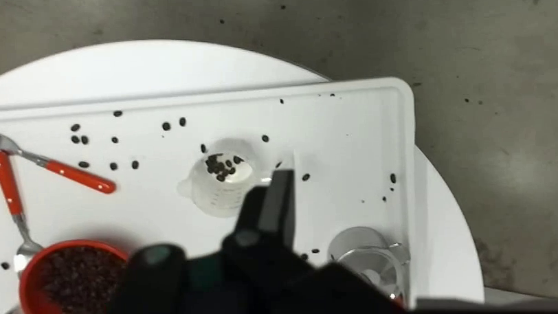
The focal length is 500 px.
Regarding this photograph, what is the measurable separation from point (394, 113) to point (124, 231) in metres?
0.395

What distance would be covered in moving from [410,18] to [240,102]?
2.750ft

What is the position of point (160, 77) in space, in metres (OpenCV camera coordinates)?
(-0.147, -0.101, 0.650)

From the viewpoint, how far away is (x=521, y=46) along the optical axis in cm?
132.5

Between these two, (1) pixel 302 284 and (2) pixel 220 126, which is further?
(2) pixel 220 126

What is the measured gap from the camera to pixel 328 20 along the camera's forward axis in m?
1.332

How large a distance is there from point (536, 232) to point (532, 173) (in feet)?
0.675

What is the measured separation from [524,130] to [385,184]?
92.8 cm

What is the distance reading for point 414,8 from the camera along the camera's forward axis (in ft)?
4.303

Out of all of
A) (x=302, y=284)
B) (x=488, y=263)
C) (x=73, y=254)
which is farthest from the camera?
(x=488, y=263)

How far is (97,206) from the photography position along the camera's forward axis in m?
0.703

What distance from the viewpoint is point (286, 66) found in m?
0.642

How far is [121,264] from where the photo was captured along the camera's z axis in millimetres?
682

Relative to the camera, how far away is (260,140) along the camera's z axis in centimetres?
66.7

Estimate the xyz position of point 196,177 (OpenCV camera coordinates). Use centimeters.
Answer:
(-10.4, 2.6, 66.4)

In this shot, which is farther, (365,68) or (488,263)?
(488,263)

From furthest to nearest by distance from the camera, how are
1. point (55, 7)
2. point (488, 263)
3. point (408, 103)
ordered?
point (488, 263) → point (55, 7) → point (408, 103)

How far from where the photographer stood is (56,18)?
1353 mm

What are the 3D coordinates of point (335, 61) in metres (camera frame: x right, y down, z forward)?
(0.155, -0.263, 1.367)

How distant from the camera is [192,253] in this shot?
72.2 cm

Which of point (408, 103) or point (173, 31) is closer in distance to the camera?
point (408, 103)

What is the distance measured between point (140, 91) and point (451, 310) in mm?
611

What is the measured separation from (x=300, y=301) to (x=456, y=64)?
1.382 m
